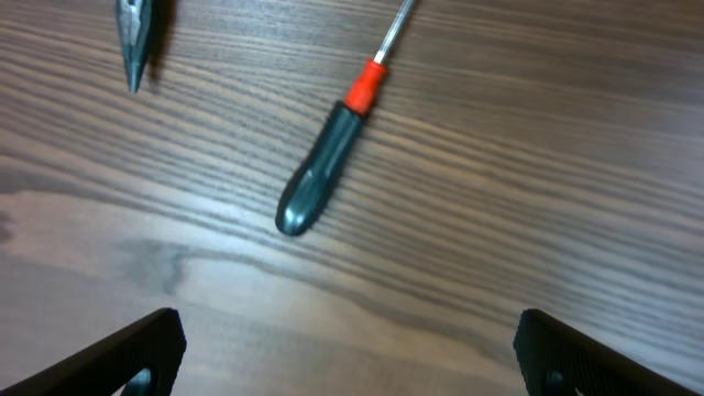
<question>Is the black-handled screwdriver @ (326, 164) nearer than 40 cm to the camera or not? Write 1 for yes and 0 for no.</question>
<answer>1</answer>
